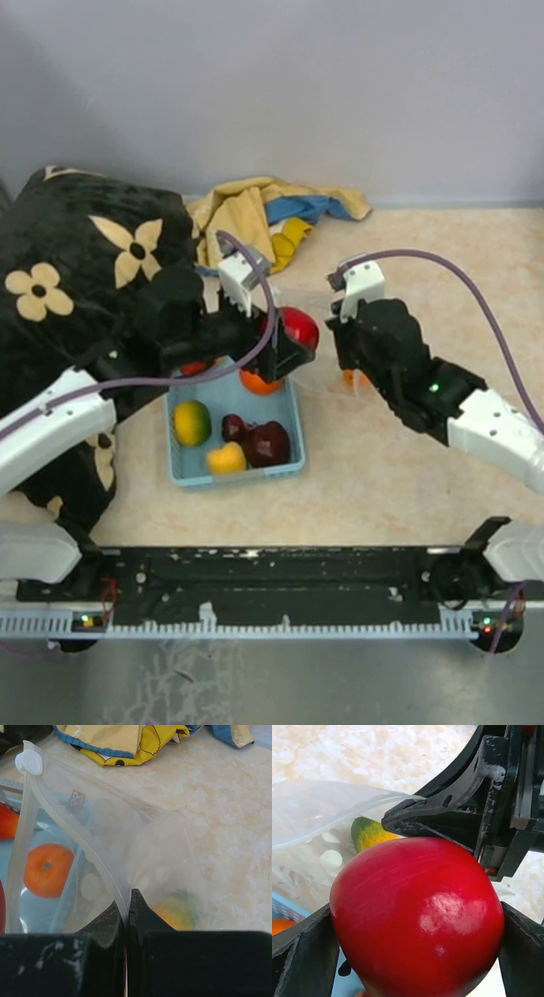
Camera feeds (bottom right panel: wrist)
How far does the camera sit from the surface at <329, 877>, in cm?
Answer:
About 39.5 cm from the camera.
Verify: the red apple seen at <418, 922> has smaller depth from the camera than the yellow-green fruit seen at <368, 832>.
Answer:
Yes.
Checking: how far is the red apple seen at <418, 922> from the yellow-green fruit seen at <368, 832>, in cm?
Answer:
Straight line: 26.3 cm.
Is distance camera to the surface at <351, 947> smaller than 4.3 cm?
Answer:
No.
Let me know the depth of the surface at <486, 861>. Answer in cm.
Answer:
Around 17.1 cm.
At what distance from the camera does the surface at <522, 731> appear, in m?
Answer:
I'd say 0.126 m.
